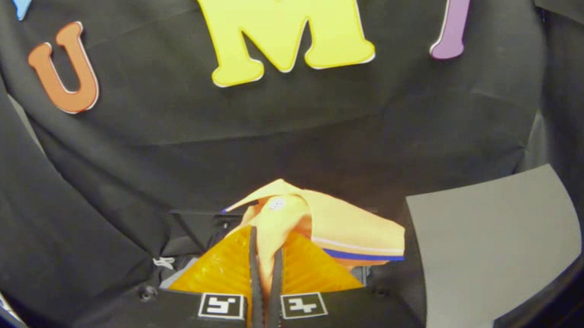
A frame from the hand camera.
| the point at (431, 200) distance from lens | 0.34 m |
| the point at (211, 13) depth | 0.38 m |
| the black cloth wall at (246, 133) distance from viewpoint | 0.62 m |
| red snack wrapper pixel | not in the image |
